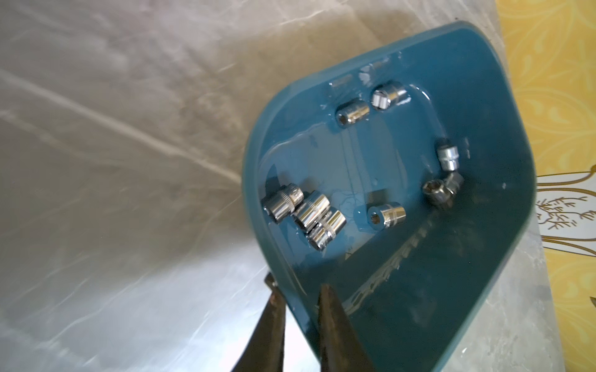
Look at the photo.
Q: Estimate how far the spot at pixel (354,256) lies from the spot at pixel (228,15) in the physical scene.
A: Roughly 7.5 in.
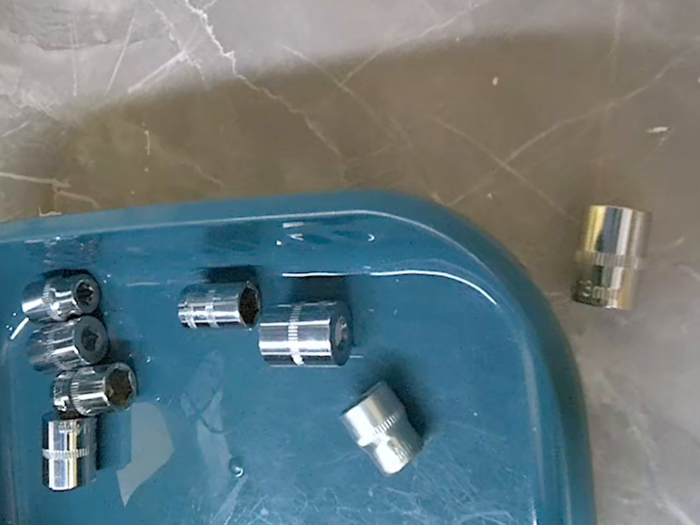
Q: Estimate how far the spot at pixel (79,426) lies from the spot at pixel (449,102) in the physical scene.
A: Roughly 6.9 in.
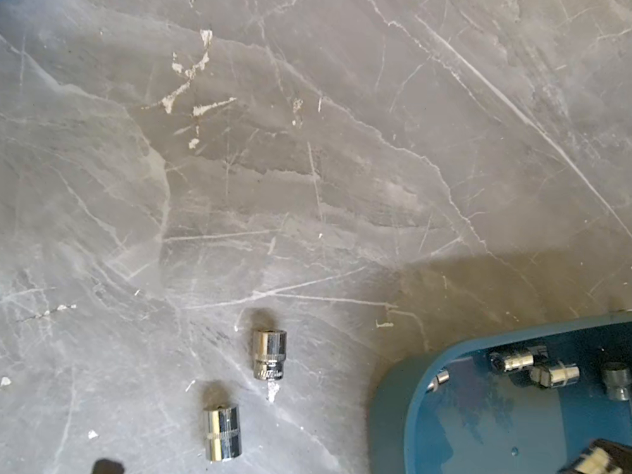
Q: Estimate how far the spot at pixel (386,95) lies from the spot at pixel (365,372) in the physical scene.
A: Roughly 7.2 in.
